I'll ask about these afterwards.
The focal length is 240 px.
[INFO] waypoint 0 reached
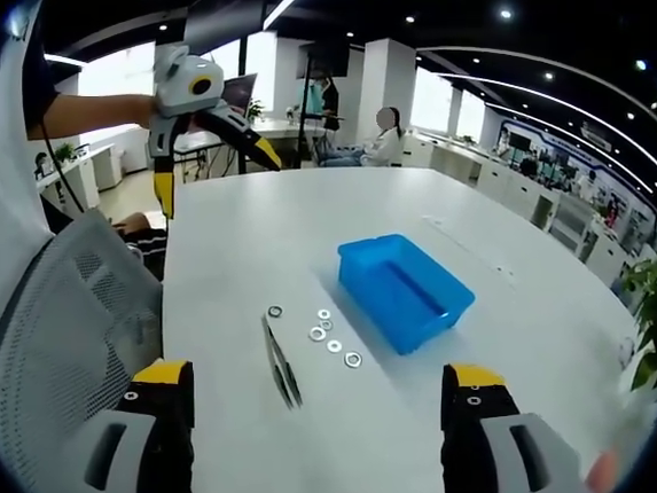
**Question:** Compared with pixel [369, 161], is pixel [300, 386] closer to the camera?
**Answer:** Yes.

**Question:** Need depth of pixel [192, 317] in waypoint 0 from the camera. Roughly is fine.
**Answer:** The z-distance from the camera to pixel [192, 317] in waypoint 0 is 26 centimeters.

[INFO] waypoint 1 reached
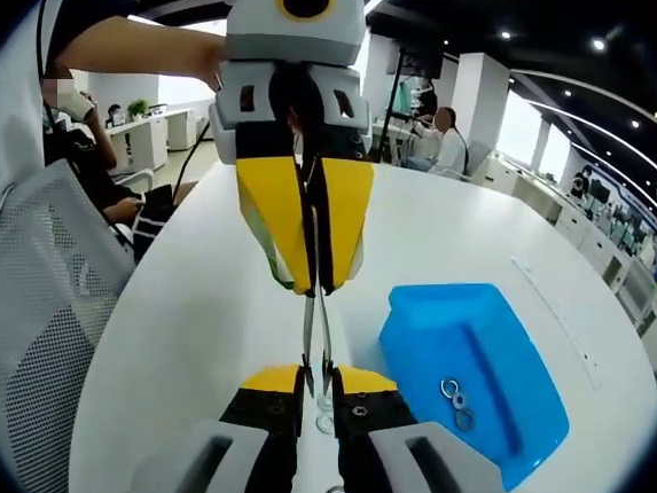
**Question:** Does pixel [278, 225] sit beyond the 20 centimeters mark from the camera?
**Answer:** No.

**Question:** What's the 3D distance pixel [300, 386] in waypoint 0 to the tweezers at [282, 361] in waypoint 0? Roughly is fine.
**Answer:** The direct distance between pixel [300, 386] in waypoint 0 and the tweezers at [282, 361] in waypoint 0 works out to 4 centimeters.

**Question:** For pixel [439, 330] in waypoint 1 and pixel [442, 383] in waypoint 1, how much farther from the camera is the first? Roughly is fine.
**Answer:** Pixel [439, 330] in waypoint 1 is farther from the camera than pixel [442, 383] in waypoint 1 by 5 centimeters.

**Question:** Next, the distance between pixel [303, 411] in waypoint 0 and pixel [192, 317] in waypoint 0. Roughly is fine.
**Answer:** The estimated distance from pixel [192, 317] in waypoint 0 to pixel [303, 411] in waypoint 0 is 18 centimeters.

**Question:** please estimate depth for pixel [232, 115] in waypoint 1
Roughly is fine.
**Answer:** The distance between the lens and pixel [232, 115] in waypoint 1 is 9 centimeters.

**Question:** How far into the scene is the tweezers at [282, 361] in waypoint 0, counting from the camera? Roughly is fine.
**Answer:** The photo places the tweezers at [282, 361] in waypoint 0 at a depth of 23 centimeters.

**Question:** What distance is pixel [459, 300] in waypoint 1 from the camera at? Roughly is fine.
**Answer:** The photo places pixel [459, 300] in waypoint 1 at a depth of 20 centimeters.

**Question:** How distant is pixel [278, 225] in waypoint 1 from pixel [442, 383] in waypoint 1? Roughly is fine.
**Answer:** Pixel [278, 225] in waypoint 1 lies at a distance from pixel [442, 383] in waypoint 1 of about 18 centimeters.

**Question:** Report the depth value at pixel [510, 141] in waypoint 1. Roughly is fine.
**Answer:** From the lens, pixel [510, 141] in waypoint 1 is about 359 centimeters away.

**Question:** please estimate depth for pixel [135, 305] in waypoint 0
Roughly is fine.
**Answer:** As far as I can tell, pixel [135, 305] in waypoint 0 is 24 centimeters from the camera.

